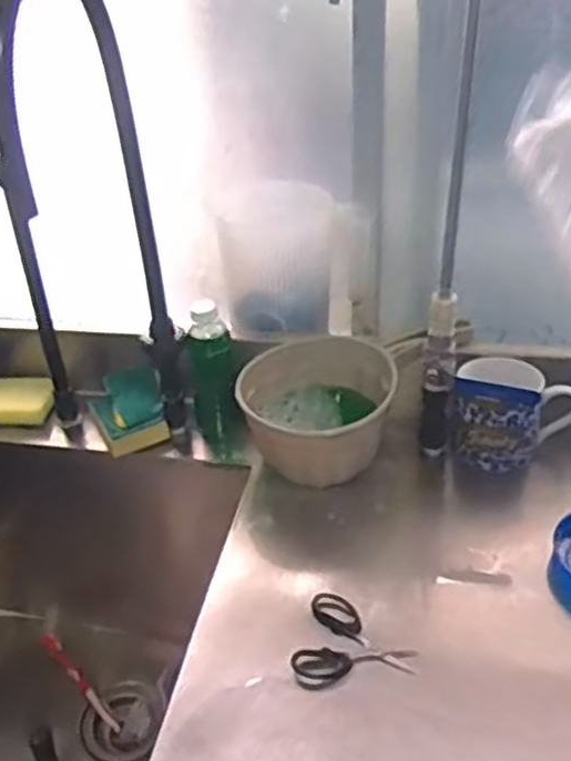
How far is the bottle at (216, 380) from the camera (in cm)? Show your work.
Opposite edges: (200, 300), (228, 461)
Physical size across the line of sight ≈ 18.7 cm
Size in the image = √((228 - 200)² + (461 - 300)²) = 163 px
Focal length ≈ 800 px
Depth = focal length · physical size / size in the image = 800 · 18.7 / 163 = 91.8 cm
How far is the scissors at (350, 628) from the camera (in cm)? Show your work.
Opposite edges: (291, 655), (416, 655)
Physical size across the line of sight ≈ 11.1 cm
Size in the image = 416 - 291 = 125 px
Depth = focal length · physical size / size in the image = 800 · 11.1 / 125 = 71.0 cm
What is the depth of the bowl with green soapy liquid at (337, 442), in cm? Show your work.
Opposite edges: (235, 390), (396, 390)
Physical size across the line of sight ≈ 17.7 cm
Size in the image = 396 - 235 = 161 px
Depth = focal length · physical size / size in the image = 800 · 17.7 / 161 = 88.0 cm
